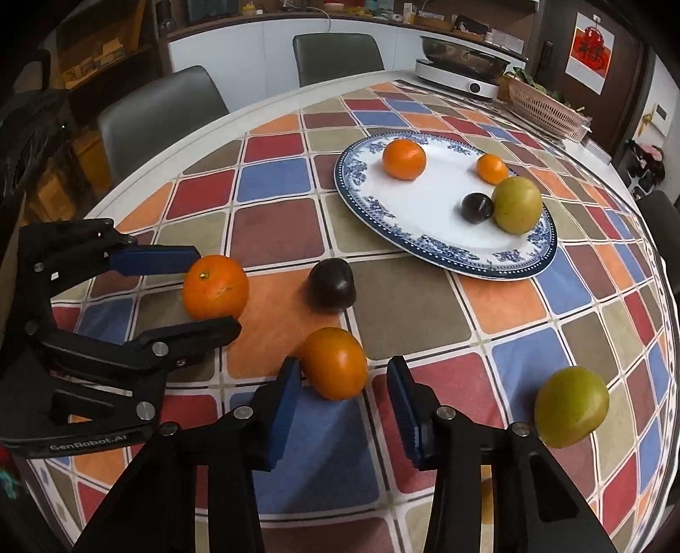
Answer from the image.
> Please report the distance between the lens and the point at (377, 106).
It's about 35.3 cm away.
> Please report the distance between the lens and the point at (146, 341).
It's about 8.1 cm away.
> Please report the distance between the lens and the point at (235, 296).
It's about 13.1 cm away.
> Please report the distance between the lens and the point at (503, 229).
It's about 19.0 cm away.
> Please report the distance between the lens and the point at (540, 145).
It's about 35.2 cm away.
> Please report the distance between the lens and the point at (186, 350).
It's about 9.5 cm away.
